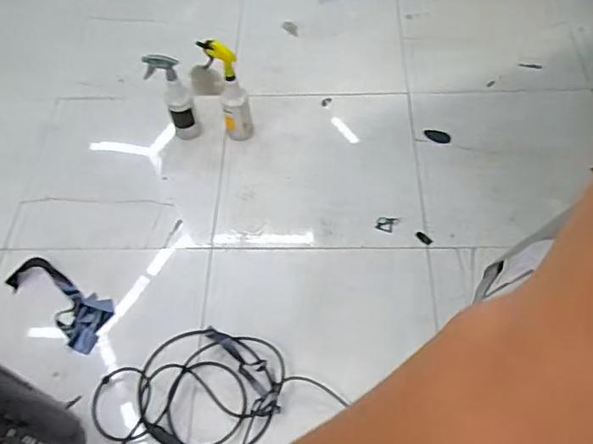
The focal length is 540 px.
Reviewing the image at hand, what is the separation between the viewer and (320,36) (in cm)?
210.5

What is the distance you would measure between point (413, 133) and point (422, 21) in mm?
587

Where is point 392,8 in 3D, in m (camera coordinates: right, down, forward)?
(0.370, -0.827, 2.104)

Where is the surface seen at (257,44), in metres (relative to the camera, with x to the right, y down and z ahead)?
(-0.148, -0.674, 2.067)

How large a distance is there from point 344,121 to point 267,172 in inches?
13.15

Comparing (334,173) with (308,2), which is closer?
(334,173)

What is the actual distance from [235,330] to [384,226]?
0.517 meters

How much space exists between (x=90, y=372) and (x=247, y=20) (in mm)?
1352

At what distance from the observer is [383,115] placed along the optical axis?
1.880m

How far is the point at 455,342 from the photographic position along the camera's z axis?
177 mm

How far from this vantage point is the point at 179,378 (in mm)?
1318

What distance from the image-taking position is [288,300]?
1.549 m

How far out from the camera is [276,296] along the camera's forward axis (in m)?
1.543

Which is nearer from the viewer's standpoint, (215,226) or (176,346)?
(176,346)

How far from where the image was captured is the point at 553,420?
0.489 ft

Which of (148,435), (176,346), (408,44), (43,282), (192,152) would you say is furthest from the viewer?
(408,44)

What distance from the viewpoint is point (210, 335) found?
140.9cm

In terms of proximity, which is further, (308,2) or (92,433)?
(308,2)

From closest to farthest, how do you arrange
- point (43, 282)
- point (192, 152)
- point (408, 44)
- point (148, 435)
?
point (148, 435) < point (43, 282) < point (192, 152) < point (408, 44)

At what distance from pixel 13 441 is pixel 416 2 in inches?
78.49

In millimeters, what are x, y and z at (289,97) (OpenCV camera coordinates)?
(-23, -419, 1825)

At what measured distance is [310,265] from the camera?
1.578 meters

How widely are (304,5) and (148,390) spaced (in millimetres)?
1501
